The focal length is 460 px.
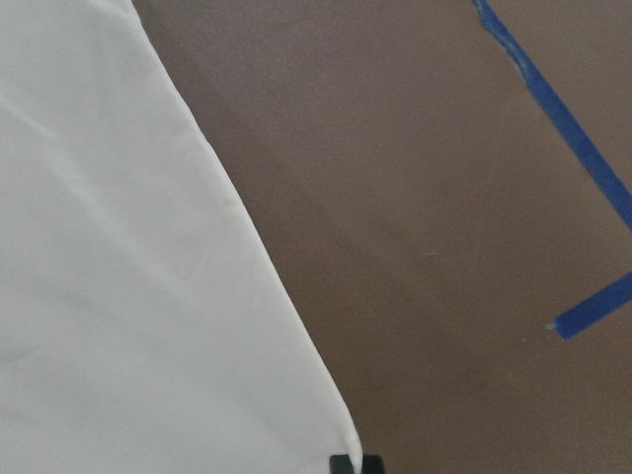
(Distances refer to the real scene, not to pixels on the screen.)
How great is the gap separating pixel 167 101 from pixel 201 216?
0.204ft

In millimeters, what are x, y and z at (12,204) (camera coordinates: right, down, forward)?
(-149, -15, 222)

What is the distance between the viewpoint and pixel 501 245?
0.693ft

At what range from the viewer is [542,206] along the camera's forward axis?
0.213 meters

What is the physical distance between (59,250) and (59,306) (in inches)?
1.05

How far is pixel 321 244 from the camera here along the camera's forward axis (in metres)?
0.215

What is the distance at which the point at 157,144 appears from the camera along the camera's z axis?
0.730 ft

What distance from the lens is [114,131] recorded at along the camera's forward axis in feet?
0.740

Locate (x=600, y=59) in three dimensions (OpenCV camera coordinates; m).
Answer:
(0.140, -0.087, 0.225)

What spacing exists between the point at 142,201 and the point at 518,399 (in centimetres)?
19.3

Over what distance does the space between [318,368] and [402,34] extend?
0.557 ft

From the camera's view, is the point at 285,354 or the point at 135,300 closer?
the point at 285,354

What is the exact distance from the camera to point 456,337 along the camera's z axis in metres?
0.205

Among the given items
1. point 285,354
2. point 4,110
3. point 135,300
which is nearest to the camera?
point 285,354

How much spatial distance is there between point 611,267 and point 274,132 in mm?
169

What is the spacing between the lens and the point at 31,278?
21.5cm

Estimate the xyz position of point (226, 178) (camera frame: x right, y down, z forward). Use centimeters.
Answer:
(-4.3, -2.7, 21.8)

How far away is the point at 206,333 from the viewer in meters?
0.203

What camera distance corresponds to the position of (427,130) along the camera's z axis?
0.223 meters

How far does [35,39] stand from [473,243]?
246 mm

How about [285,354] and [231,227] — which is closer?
[285,354]

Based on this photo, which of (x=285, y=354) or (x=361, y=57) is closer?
(x=285, y=354)

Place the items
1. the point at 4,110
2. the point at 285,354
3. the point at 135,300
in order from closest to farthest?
the point at 285,354 < the point at 135,300 < the point at 4,110
